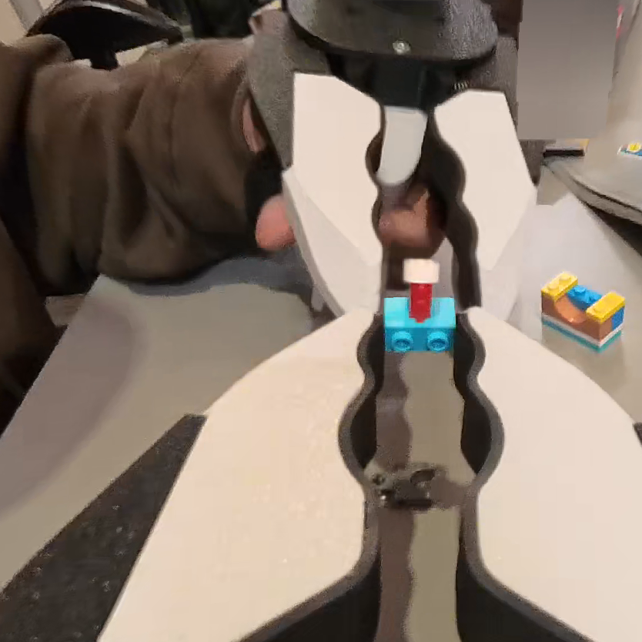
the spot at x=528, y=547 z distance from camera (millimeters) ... 71
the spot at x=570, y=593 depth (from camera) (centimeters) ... 6.5
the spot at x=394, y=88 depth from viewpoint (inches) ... 8.5
